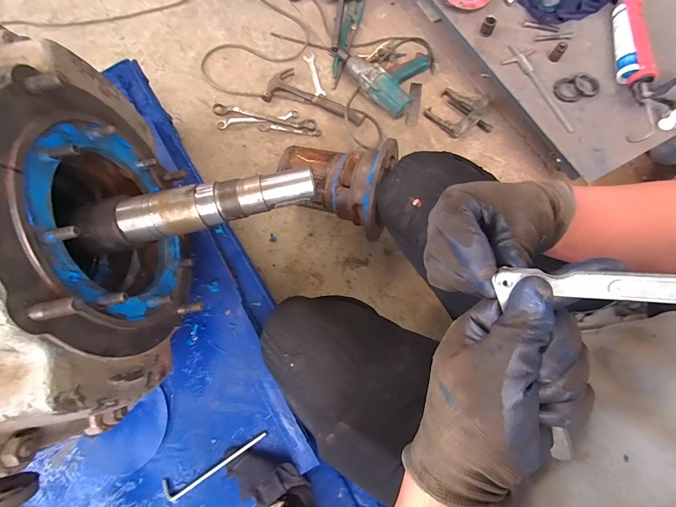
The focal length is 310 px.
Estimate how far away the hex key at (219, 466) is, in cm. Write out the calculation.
Edge pixels: (166, 499), (264, 431)
Actual size across the line of sight ~ 20.4 cm
Size in pixels = sqrt((264 - 166)**2 + (499 - 431)**2) = 119 px
Depth = focal length * actual size / size in pixels = 310 * 20.4 / 119 = 53.1 cm
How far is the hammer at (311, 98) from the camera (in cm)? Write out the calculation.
Edge pixels: (265, 90), (365, 117)
Actual size across the line of sight ~ 31.7 cm
Size in pixels = sqrt((365 - 265)**2 + (117 - 90)**2) = 104 px
Depth = focal length * actual size / size in pixels = 310 * 31.7 / 104 = 94.5 cm
